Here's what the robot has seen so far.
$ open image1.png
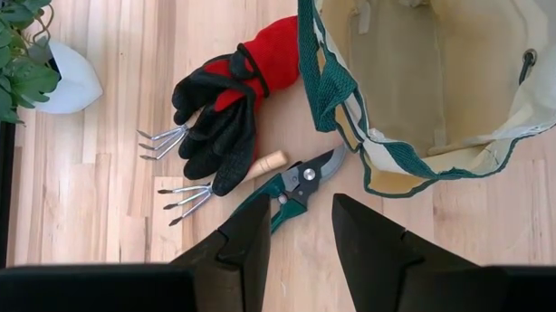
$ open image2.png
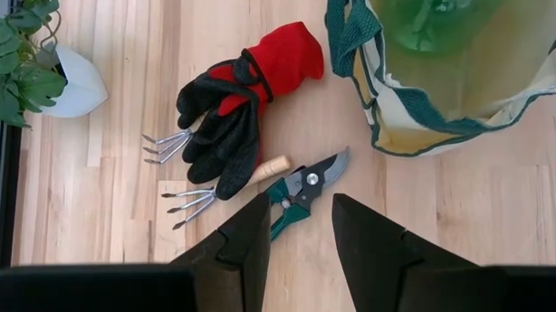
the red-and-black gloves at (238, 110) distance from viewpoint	304 millimetres.
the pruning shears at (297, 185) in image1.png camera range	312 millimetres.
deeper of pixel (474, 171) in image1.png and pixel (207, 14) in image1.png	Pixel (207, 14) in image1.png.
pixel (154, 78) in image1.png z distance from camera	382 millimetres.
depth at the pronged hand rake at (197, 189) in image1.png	354 millimetres.
